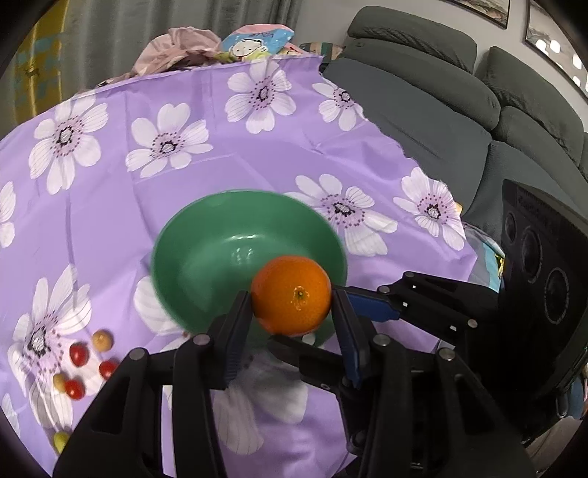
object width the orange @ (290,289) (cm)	4.0
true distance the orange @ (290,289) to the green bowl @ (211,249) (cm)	21.8
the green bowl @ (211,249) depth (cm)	29.2
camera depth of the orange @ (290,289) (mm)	105
